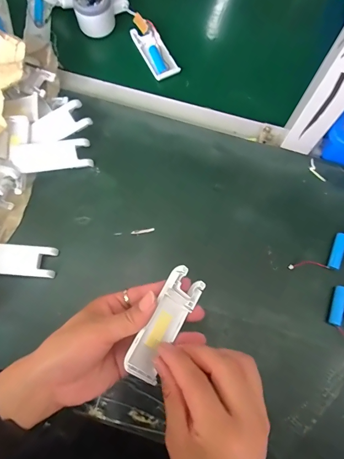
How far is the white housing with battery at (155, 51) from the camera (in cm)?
50.6
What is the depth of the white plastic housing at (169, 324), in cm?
30.0
